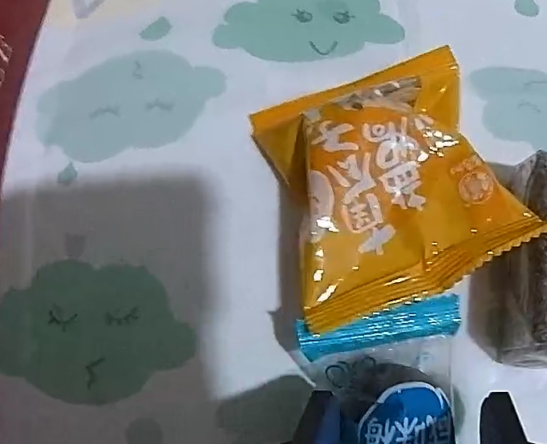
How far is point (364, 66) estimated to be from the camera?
16.6 cm

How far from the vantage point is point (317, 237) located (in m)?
0.127

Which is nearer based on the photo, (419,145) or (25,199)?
(419,145)

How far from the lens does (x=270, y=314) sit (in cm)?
13.9

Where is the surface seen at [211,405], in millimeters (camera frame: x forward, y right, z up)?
(131, -19, -50)

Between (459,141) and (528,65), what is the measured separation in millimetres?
70

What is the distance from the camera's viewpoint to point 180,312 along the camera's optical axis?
0.141m

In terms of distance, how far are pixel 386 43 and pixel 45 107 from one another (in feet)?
0.423

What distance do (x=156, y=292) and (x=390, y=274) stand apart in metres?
0.069

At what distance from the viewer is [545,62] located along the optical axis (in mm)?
165

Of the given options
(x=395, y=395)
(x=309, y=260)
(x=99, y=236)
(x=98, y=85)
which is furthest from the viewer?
(x=98, y=85)

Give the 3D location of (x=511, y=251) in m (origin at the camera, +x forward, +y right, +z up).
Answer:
(0.130, 0.068, -0.008)

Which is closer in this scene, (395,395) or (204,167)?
(395,395)

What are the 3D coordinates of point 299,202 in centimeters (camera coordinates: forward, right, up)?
(14.4, 0.8, 0.6)

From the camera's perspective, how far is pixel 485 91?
0.161 meters

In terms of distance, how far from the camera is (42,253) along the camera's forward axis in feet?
0.495

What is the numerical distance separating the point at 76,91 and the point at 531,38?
17.6cm

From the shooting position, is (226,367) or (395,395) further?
(226,367)

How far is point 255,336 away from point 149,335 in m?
0.032

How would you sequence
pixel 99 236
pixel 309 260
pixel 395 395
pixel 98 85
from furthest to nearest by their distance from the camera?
pixel 98 85, pixel 99 236, pixel 309 260, pixel 395 395

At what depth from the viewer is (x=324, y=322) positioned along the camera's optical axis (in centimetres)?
12.1

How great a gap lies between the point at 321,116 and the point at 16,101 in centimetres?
12.2

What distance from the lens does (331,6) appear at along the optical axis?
0.582ft
